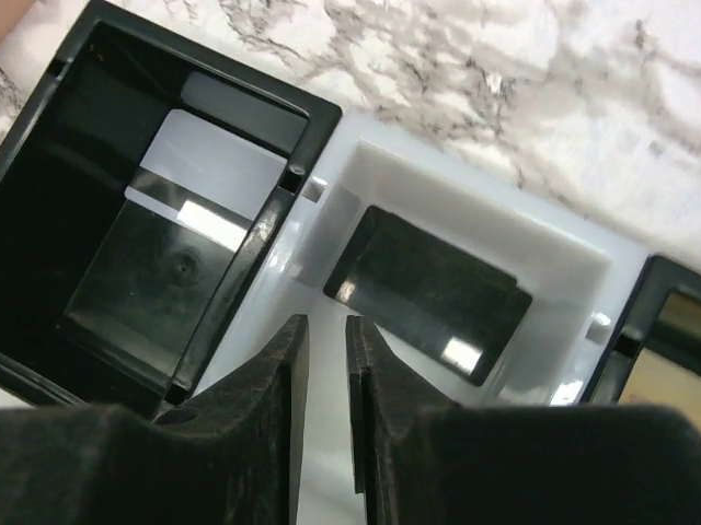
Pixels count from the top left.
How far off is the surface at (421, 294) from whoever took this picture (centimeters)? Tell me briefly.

The depth is 24.2 cm.

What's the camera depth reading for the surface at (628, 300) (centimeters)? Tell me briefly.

That's 16.2 cm.

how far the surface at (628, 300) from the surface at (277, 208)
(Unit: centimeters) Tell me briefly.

Just about 12.8 cm.

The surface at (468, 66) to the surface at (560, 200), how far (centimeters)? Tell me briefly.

Looks like 8.9 cm.

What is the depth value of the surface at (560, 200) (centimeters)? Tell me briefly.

About 24.6 cm from the camera.

